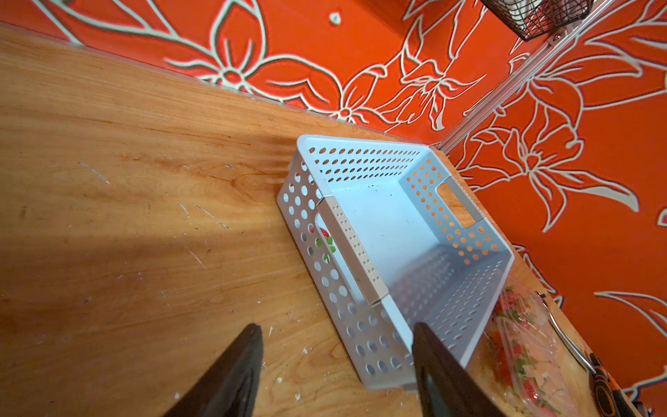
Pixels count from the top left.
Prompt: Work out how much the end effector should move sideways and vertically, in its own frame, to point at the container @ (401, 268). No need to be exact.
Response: Go 9 centimeters to the right and 13 centimeters down.

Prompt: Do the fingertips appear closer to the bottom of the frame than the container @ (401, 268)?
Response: Yes.

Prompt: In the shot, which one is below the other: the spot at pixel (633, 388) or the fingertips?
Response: In the shot, the spot at pixel (633, 388) is below the fingertips.

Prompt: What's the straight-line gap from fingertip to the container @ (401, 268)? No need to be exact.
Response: My estimate: 23 centimeters.

